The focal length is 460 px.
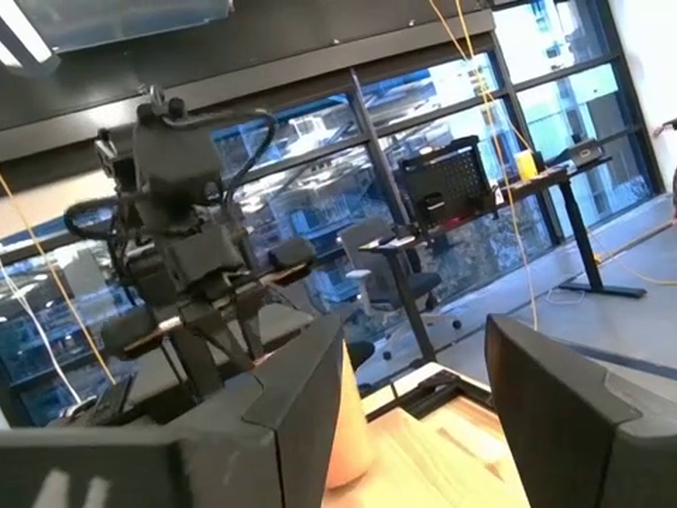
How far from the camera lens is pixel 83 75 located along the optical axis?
328.7 cm

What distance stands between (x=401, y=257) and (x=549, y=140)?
9.095 feet

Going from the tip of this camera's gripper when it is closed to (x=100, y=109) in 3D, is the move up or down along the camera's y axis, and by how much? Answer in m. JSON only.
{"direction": "up", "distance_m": 1.031}

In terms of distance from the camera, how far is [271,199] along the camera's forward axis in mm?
3872

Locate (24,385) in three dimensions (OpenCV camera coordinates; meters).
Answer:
(-2.259, 0.954, 3.475)

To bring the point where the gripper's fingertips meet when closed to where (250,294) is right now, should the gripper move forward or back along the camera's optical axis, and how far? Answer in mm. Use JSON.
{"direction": "forward", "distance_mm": 318}

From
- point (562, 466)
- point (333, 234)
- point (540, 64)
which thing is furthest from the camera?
point (540, 64)

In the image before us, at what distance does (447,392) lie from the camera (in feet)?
2.588

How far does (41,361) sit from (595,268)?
162.99 inches

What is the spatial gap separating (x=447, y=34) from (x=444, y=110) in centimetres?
66.6

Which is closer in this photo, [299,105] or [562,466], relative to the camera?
[562,466]

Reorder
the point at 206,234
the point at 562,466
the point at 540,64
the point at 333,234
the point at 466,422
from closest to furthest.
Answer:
the point at 562,466 → the point at 206,234 → the point at 466,422 → the point at 333,234 → the point at 540,64

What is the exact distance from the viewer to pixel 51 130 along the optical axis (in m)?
3.252

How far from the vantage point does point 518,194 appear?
269.0 cm

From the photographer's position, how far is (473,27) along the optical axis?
424.0 centimetres

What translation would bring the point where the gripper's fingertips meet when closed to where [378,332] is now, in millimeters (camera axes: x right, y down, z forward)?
(332, 651, 3783)

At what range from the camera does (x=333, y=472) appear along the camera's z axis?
1.357 feet

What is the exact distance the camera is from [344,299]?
13.272ft

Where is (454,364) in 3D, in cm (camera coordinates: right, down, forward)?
(78.7, 74.5, 301.1)

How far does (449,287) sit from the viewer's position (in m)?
4.249

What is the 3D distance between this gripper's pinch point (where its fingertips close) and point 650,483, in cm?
6.2

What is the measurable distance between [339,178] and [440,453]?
12.162 feet

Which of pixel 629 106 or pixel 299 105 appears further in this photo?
pixel 629 106

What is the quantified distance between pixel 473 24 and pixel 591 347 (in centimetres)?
324.2

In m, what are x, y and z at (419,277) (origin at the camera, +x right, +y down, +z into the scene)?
(0.645, 0.183, 3.555)

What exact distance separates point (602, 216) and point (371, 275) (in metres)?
2.947
